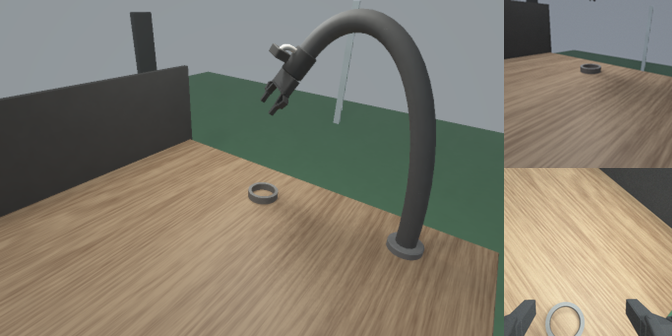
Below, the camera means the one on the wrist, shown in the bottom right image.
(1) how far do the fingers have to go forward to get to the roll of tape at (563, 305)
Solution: 24.2 centimeters more.
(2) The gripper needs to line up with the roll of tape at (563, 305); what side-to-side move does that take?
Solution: Roughly 4.4 centimeters to the left for the roll of tape at (563, 305).
